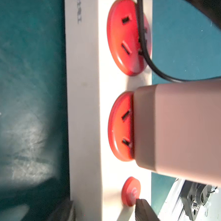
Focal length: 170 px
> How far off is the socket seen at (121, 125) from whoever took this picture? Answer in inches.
Approximately 3.3 in
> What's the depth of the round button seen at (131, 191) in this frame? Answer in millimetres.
Approximately 92 mm
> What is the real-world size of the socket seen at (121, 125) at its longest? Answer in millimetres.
Approximately 32 mm
